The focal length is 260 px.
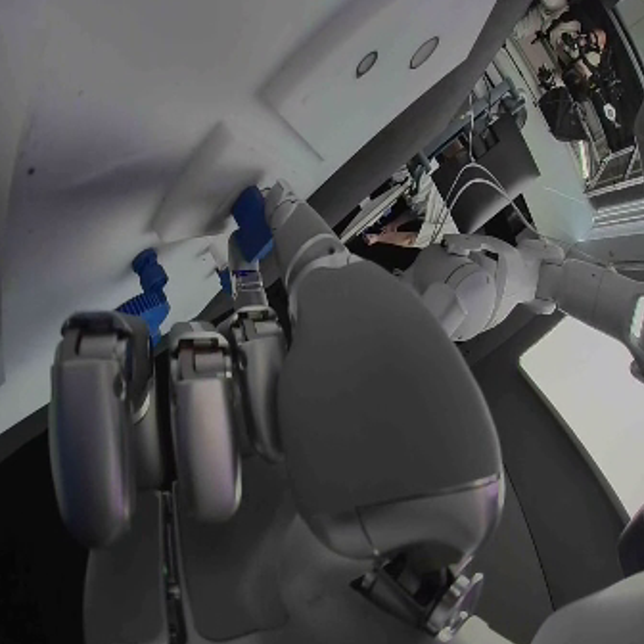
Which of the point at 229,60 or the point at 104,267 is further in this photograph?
the point at 104,267

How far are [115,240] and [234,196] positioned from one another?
0.059 metres

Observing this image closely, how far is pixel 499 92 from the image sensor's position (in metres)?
0.855

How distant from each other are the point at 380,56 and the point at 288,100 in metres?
0.049

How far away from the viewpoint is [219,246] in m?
0.168

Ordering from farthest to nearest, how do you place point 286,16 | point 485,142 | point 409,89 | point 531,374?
point 531,374 → point 485,142 → point 409,89 → point 286,16

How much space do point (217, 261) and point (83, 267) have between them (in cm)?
9.7

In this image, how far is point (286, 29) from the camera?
0.195ft

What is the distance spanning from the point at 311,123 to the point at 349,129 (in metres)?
0.051

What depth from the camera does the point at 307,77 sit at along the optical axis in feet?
0.248

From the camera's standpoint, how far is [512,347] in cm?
224.5

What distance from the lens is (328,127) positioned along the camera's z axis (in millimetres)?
123

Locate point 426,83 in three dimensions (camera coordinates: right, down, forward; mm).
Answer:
(84, -145, 157)

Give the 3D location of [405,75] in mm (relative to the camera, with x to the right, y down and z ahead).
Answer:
(53, -117, 123)

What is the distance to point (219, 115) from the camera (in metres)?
0.074

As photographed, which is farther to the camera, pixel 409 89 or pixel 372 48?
pixel 409 89

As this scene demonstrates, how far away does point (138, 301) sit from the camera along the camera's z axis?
0.430ft

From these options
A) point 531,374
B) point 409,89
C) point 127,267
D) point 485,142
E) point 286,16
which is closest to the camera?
point 286,16

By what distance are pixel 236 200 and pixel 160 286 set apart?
0.052 m

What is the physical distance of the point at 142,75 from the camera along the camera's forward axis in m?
0.041

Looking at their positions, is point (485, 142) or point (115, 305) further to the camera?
point (485, 142)

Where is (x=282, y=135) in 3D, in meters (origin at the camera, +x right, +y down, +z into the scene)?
(-0.019, -0.074, 0.113)

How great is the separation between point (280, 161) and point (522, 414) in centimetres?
229.8
